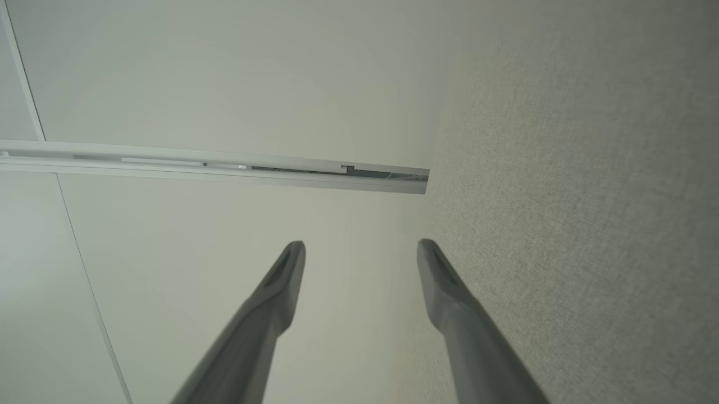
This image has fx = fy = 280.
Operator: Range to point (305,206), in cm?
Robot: about 71 centimetres
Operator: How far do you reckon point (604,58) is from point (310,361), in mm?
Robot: about 983 millimetres
